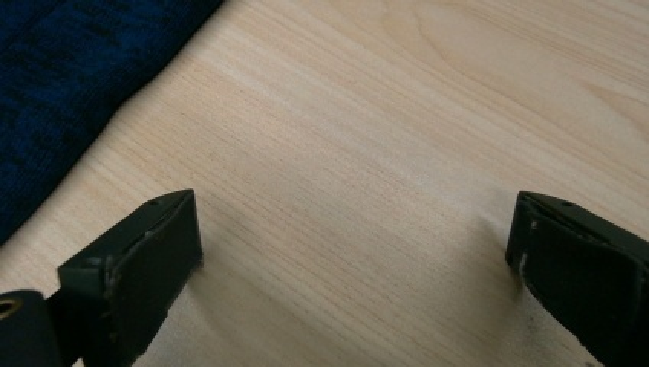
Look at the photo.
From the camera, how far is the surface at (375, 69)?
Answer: The estimated depth of the surface at (375, 69) from the camera is 12.3 centimeters.
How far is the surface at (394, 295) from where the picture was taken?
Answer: Along the camera's viewing axis, the surface at (394, 295) is 9.4 centimeters out.
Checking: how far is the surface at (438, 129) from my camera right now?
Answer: In this image, the depth of the surface at (438, 129) is roughly 11.4 centimeters.
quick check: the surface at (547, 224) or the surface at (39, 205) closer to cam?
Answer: Between the surface at (547, 224) and the surface at (39, 205), the one more in the foreground is the surface at (547, 224).
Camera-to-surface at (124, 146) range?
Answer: Along the camera's viewing axis, the surface at (124, 146) is 11.2 centimeters out.
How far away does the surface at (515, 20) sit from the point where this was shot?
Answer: The camera sees the surface at (515, 20) at a depth of 13.1 centimeters.
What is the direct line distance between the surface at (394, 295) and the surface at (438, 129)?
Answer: The straight-line distance between the surface at (394, 295) and the surface at (438, 129) is 5.7 centimeters.
